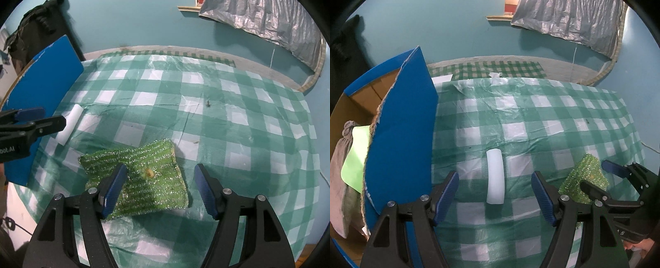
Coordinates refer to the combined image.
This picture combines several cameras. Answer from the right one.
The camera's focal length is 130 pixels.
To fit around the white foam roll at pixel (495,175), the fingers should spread 0.8 inches.
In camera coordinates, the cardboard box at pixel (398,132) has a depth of 3.4 inches.
